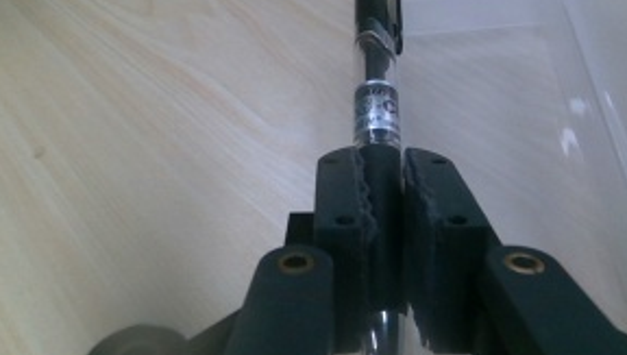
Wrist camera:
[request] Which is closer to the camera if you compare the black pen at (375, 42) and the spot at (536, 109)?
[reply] The black pen at (375, 42).
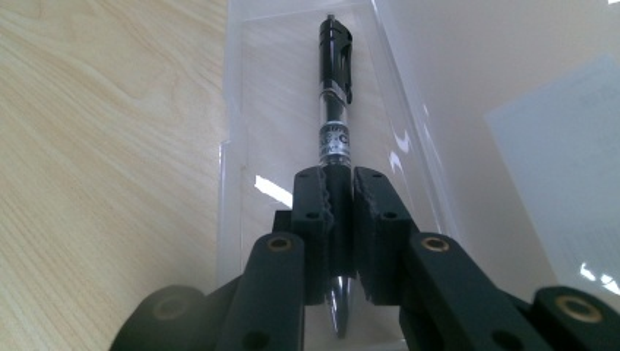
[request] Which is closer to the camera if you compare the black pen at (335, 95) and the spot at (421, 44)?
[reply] The black pen at (335, 95).
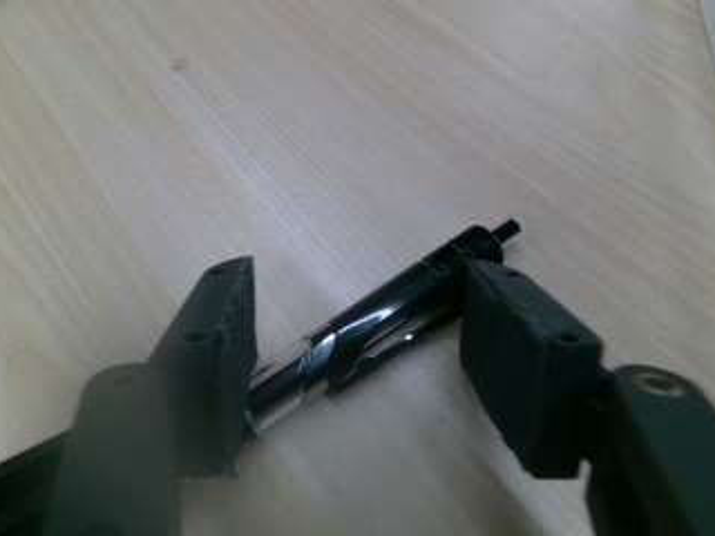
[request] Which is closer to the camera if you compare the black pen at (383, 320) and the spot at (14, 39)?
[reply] The black pen at (383, 320).
